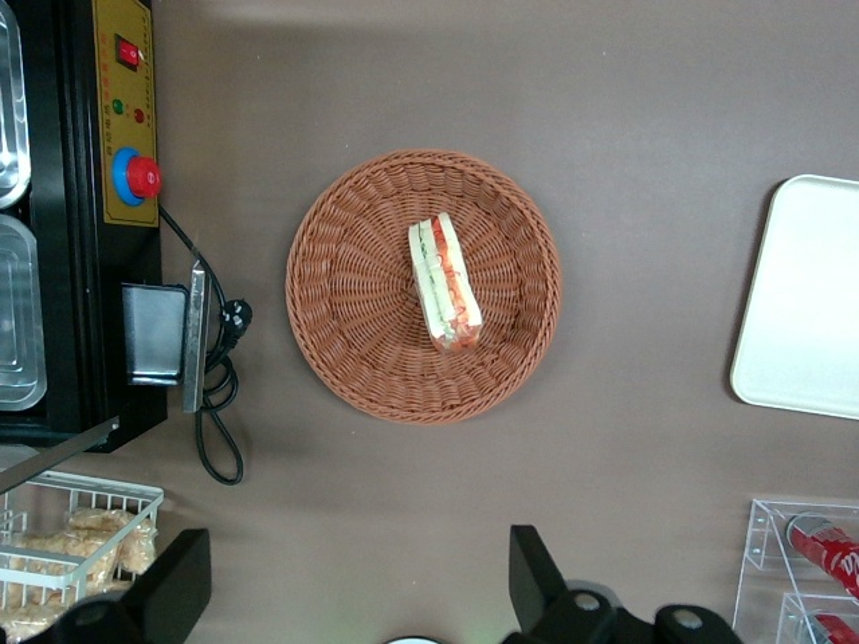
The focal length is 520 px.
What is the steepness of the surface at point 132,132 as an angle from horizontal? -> About 90 degrees.
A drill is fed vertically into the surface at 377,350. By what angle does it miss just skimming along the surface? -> About 85 degrees.
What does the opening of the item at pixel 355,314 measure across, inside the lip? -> About 27.1 cm.
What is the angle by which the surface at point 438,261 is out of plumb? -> About 49 degrees.
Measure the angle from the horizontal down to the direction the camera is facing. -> About 82 degrees.
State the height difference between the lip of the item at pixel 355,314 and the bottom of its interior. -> About 3.9 cm.
